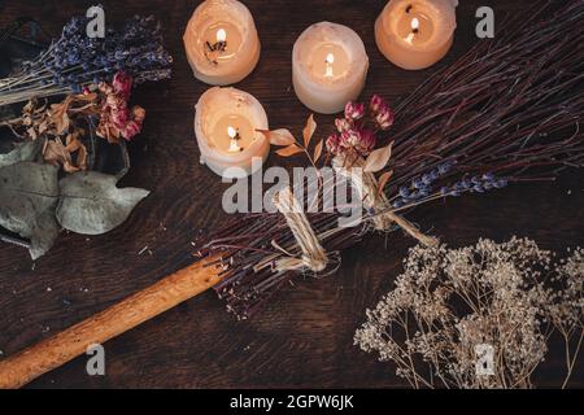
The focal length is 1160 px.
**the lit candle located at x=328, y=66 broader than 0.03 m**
yes

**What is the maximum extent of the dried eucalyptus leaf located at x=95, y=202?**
0.08 m

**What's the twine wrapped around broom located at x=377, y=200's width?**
0.02 m

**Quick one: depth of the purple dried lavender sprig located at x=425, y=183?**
0.98 m

